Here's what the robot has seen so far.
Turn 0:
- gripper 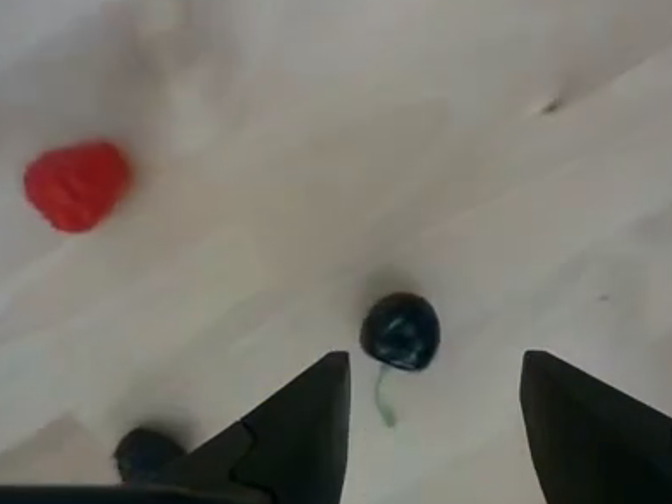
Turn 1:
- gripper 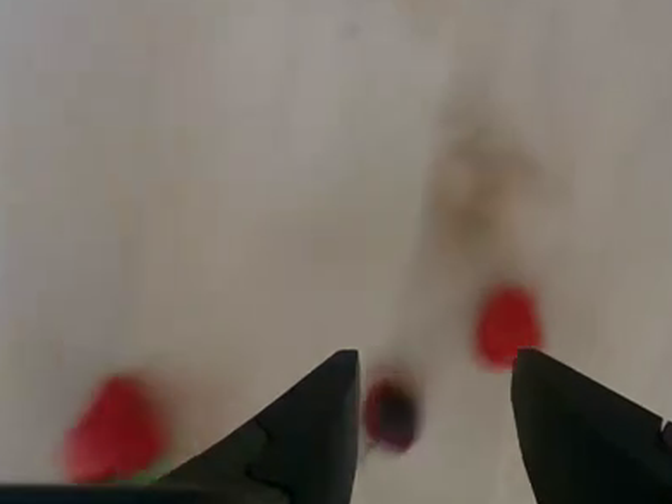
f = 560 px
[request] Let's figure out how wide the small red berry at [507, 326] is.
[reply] Approximately 1.0 inches.
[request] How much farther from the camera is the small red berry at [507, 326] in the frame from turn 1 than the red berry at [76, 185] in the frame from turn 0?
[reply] 1.5 inches.
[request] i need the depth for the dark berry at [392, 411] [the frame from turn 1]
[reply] Approximately 8.3 inches.
